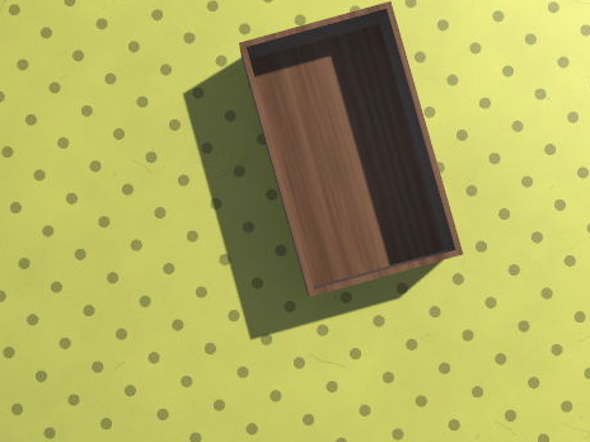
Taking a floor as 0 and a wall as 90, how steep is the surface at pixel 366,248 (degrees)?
0°
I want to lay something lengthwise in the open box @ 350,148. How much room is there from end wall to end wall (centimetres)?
9.8 cm
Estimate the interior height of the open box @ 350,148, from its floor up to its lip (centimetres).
2.6 cm
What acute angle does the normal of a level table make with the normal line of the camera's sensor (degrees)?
2°
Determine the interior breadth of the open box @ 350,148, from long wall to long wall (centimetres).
5.7 cm
